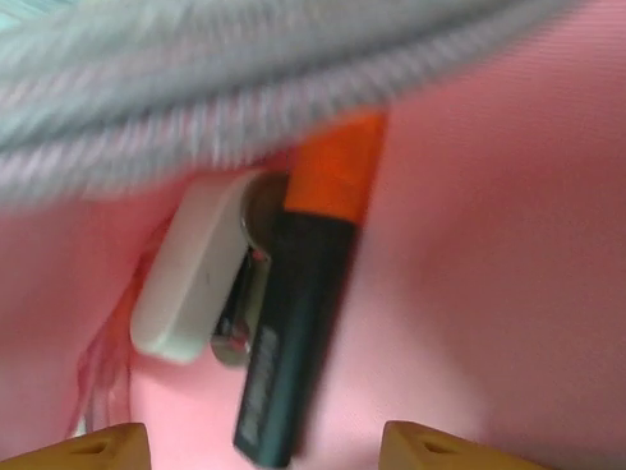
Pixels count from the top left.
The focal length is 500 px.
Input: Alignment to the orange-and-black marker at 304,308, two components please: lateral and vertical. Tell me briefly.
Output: 0.3 inches right and 0.2 inches up, roughly.
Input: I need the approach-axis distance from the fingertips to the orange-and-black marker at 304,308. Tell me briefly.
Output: 1.9 inches more.
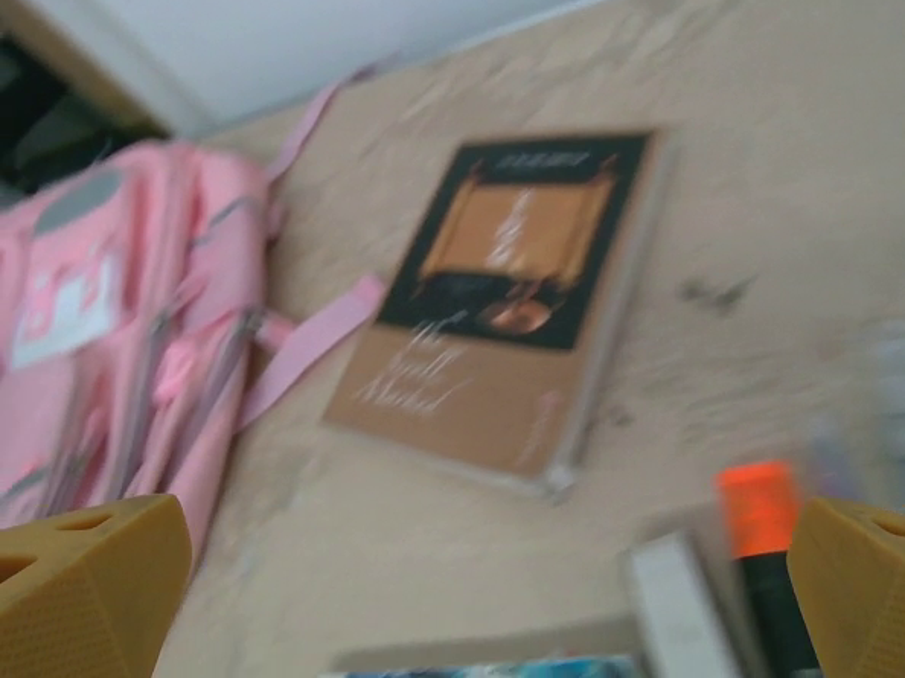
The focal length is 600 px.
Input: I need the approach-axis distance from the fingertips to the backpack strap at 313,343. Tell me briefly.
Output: 10.3 inches more.
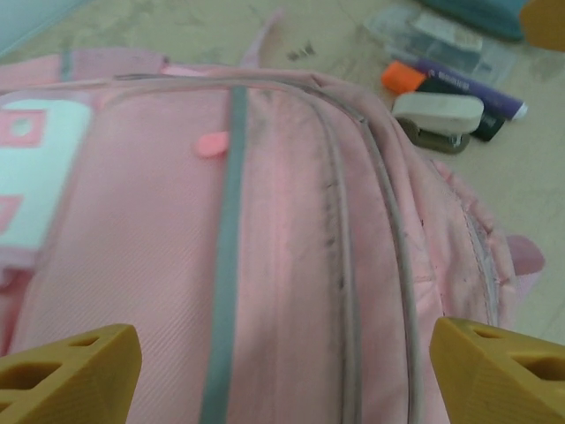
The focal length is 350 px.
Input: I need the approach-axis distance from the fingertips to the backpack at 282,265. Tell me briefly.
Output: 2.1 inches more.
